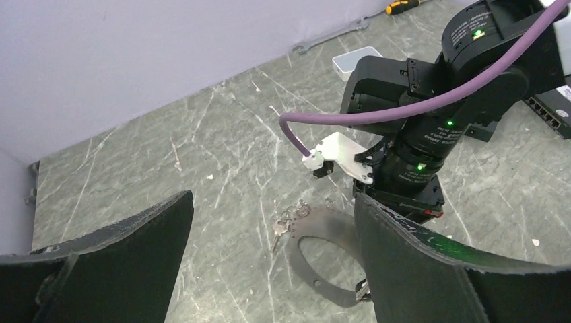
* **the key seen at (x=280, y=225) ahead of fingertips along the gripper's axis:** 13.2 cm
